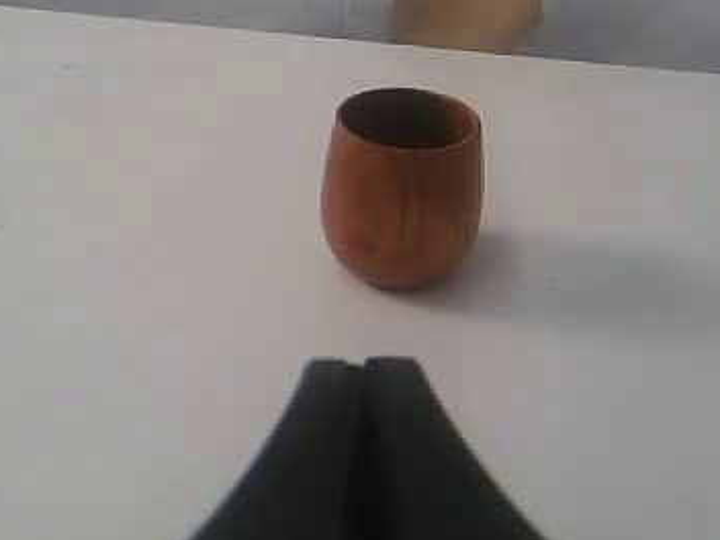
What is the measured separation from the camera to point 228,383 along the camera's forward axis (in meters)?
0.404

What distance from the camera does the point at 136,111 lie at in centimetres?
60.3

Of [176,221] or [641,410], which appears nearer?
[641,410]

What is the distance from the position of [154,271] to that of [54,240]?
0.056 metres

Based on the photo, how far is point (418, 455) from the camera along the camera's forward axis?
0.094 m

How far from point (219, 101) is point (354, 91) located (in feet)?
0.296

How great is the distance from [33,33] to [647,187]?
0.429m

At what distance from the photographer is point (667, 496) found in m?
0.372

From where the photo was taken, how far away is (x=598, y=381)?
421 millimetres

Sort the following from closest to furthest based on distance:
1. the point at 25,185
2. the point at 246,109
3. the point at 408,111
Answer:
the point at 408,111
the point at 25,185
the point at 246,109

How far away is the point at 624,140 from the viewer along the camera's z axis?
61.5 centimetres

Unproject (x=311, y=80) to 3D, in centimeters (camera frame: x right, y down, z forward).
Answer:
(-3.2, -12.6, 66.0)

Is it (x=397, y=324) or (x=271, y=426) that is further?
(x=397, y=324)

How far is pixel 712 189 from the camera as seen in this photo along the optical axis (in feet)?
1.863

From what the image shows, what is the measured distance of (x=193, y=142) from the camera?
1.885ft

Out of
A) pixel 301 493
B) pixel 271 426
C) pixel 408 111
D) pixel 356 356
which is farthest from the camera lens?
pixel 408 111

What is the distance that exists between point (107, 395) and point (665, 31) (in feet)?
1.677

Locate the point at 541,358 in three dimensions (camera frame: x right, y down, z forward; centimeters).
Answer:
(7.6, 3.7, 43.1)

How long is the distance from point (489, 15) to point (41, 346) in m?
0.445

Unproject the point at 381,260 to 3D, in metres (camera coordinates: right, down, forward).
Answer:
(0.009, -0.004, 0.445)

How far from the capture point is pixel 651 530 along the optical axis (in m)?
0.359

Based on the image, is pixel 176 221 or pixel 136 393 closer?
pixel 136 393

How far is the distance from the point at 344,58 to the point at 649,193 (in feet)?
0.806
